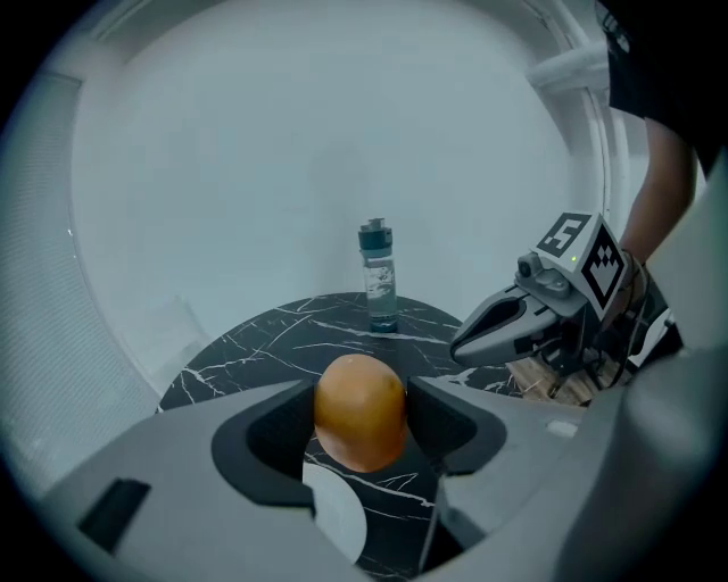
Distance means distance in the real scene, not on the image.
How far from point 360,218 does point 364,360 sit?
0.634m

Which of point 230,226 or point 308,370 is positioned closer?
point 308,370

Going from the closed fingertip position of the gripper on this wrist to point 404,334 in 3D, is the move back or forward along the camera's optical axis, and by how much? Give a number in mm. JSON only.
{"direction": "forward", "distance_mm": 299}

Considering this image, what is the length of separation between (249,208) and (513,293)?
832 mm

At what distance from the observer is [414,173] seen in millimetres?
585

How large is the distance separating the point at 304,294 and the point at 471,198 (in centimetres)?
82.9

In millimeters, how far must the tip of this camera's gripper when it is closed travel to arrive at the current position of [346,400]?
28

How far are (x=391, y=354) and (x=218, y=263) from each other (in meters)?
0.814

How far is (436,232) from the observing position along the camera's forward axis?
0.634m

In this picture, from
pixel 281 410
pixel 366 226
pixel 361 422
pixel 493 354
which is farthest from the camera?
pixel 366 226

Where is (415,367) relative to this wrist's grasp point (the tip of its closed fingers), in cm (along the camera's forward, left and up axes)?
(20.2, -9.4, -9.7)

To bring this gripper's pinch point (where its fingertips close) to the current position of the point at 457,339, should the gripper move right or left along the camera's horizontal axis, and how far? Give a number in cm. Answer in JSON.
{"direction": "right", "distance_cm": 9.6}

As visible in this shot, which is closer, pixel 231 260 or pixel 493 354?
pixel 493 354

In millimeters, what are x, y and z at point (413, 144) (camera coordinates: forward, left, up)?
(548, -199, 585)

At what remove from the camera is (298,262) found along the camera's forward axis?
27.17 inches

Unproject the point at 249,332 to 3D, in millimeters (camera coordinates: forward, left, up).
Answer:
(496, 373, -136)

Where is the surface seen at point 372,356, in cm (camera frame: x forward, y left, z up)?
(36.0, -1.9, -14.2)

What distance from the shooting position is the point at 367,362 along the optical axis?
0.112 meters

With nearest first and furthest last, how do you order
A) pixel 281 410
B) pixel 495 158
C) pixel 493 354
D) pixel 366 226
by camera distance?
pixel 281 410
pixel 493 354
pixel 366 226
pixel 495 158

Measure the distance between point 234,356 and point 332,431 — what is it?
458mm

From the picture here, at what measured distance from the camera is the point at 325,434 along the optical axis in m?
0.098

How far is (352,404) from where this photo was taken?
0.095m

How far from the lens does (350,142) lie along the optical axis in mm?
541

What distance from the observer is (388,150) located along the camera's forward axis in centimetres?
56.0

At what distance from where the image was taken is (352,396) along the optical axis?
0.318ft

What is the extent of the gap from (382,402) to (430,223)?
26.74 inches

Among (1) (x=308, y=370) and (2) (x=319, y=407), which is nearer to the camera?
(2) (x=319, y=407)
